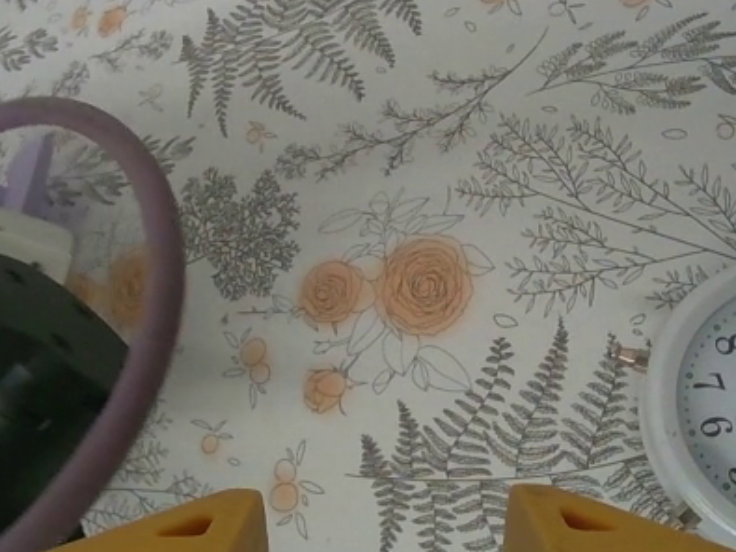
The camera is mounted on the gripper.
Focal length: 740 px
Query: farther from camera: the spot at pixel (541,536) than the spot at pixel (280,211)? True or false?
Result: False.
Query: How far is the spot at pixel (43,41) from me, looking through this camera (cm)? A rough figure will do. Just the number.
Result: 43
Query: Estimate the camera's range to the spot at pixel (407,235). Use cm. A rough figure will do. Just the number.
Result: 30
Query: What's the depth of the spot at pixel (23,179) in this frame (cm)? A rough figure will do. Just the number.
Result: 37
